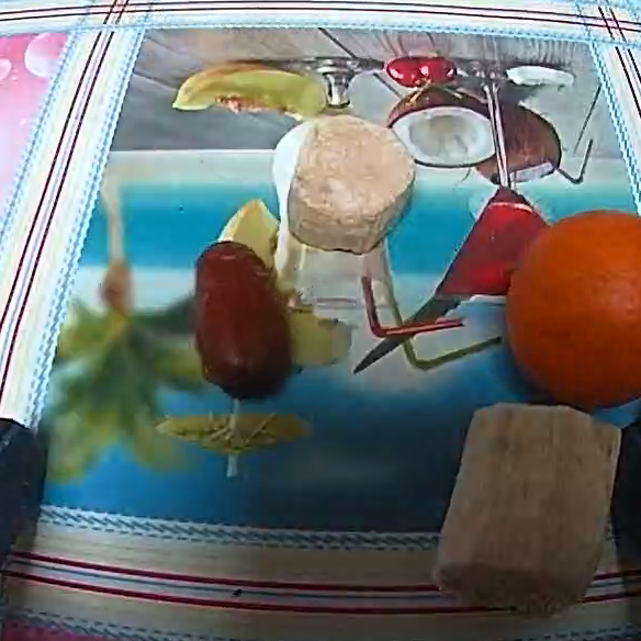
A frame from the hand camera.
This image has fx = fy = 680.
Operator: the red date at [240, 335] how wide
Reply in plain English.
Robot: Somewhere near 0.6 inches.
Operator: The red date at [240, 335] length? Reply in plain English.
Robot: Roughly 1.1 inches.
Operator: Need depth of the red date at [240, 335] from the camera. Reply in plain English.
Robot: Around 4.4 inches.
